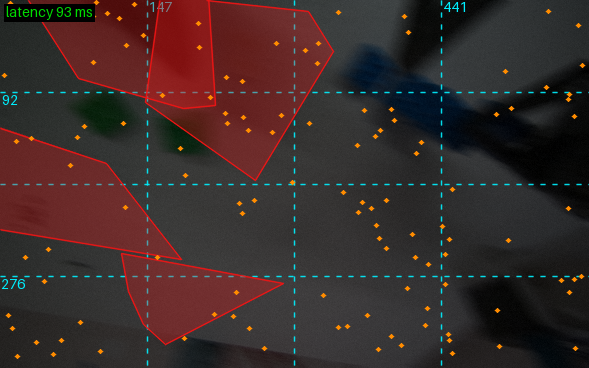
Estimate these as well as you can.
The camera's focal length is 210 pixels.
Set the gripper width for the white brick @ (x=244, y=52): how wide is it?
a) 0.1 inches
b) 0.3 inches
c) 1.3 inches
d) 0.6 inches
c) 1.3 inches
